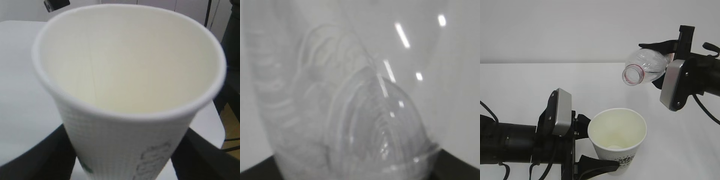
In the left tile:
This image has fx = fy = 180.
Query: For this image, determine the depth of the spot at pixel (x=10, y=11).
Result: 63.9 cm
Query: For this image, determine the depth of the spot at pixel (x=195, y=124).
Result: 30.0 cm
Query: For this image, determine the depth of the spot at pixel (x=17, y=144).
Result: 26.9 cm
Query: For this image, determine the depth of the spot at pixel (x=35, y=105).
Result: 33.2 cm
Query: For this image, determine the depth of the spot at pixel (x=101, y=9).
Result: 10.2 cm
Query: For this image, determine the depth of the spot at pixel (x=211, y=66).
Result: 7.6 cm
